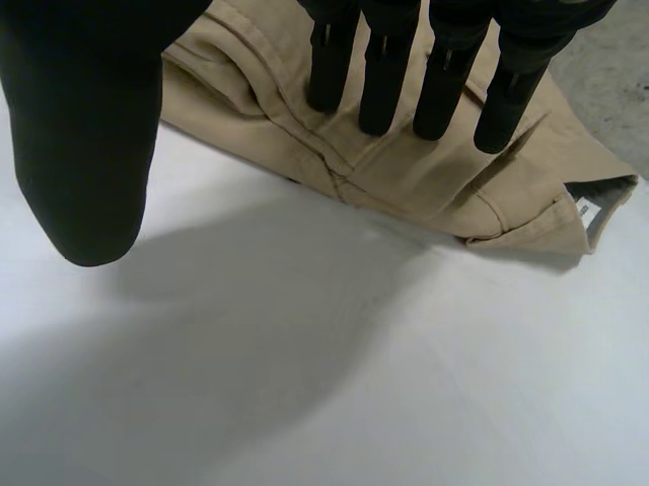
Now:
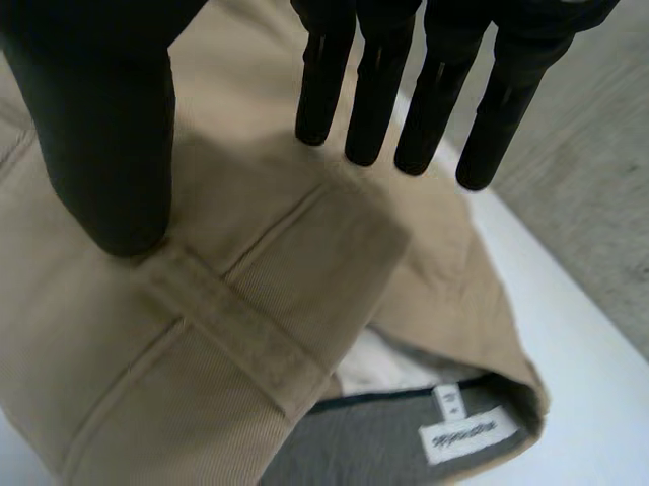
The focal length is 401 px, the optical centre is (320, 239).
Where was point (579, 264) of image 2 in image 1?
[576, 98]
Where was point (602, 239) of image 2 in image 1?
[599, 65]
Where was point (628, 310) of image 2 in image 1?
[627, 134]
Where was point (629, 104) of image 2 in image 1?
out of view
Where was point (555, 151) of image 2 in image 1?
out of view
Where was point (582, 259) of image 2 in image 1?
[579, 92]
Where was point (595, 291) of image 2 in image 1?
[593, 122]
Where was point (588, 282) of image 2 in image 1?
[586, 115]
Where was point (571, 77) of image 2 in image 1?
out of view
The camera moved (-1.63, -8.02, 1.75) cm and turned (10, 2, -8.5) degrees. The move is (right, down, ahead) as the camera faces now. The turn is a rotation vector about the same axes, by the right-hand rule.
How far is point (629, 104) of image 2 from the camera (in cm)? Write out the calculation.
Same point in image 1: out of view, so can't triangulate
Depth by eye ~ 52.3 cm
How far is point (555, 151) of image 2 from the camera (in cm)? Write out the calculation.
Same point in image 1: out of view, so can't triangulate
Depth by eye ~ 58.8 cm
